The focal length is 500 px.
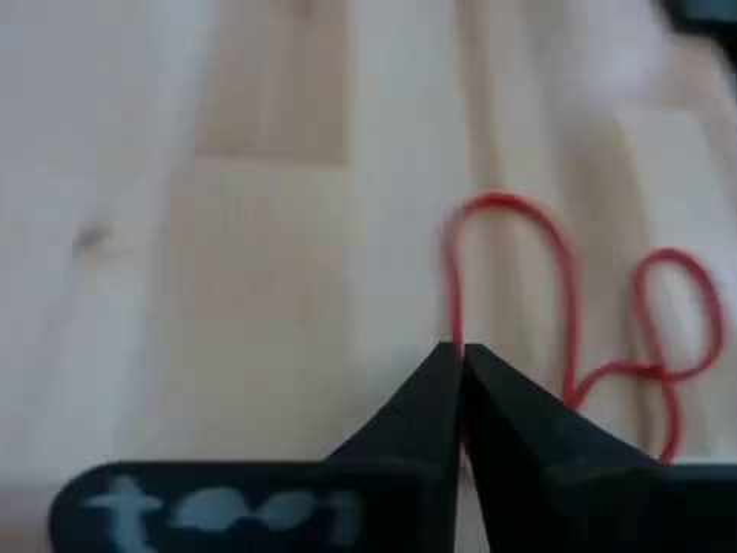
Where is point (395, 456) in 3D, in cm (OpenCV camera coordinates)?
(0.3, 2.2, 6.0)

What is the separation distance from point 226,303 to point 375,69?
0.251 feet

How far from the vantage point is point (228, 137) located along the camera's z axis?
0.122m

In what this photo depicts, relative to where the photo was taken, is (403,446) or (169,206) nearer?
(403,446)

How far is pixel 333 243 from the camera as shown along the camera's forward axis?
0.373 ft

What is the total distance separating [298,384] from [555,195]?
3.18 inches

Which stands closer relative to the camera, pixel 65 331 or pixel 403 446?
pixel 403 446

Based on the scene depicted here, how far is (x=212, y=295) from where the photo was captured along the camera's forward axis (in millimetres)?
105

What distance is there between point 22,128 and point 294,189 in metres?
0.060

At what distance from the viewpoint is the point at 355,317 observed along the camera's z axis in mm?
107

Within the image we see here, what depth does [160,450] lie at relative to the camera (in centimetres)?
9.3

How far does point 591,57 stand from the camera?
15.2 centimetres

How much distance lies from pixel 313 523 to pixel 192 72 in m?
0.121

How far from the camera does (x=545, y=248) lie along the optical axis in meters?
0.120

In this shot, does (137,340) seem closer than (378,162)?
Yes

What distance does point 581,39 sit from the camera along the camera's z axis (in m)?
0.155

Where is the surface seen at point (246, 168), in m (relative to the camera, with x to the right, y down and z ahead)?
(-0.028, -0.025, 0.119)

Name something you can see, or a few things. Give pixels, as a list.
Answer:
- red rubber band (570, 332)
